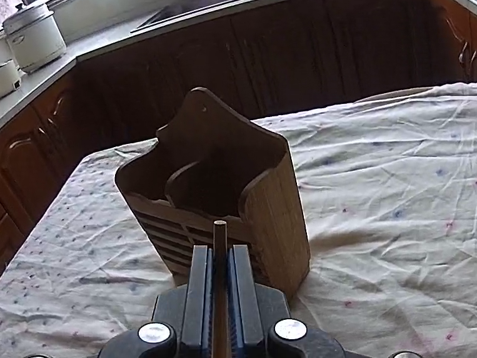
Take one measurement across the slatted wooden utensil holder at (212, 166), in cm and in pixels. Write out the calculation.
Actual span ≈ 19.2 cm
Edge pixels: (157, 139), (304, 276)
Span in the image = sqrt((304 - 157)^2 + (276 - 139)^2) = 201 px
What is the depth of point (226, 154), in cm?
32.9
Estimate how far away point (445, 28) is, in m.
0.97
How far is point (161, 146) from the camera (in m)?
0.38
